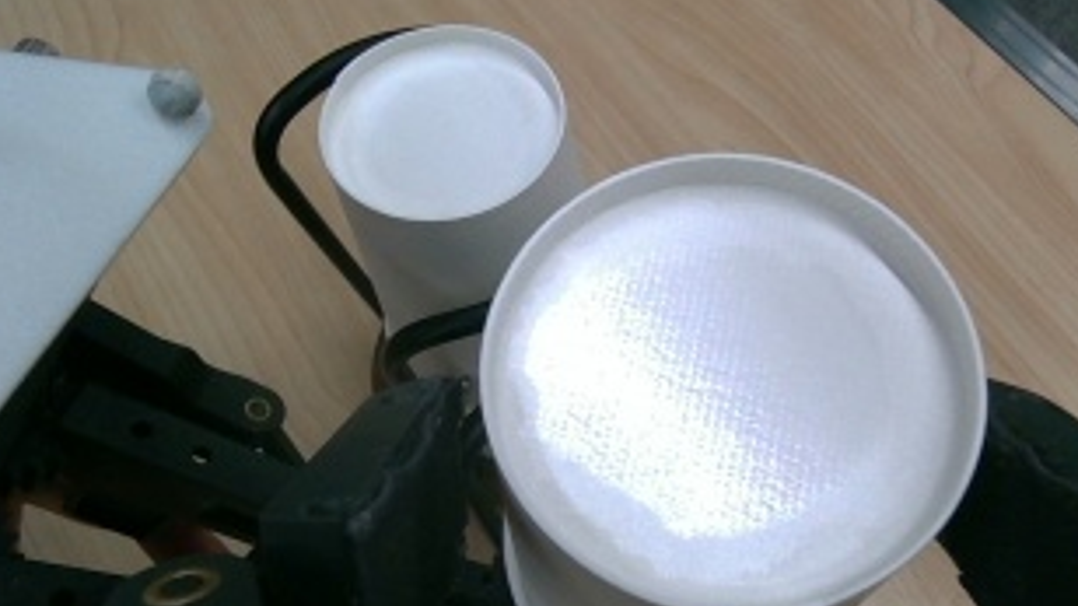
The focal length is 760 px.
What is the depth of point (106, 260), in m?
0.08
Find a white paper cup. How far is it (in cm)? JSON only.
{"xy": [442, 127], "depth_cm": 16.9}
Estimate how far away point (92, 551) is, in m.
0.28
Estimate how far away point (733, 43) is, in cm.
37.1
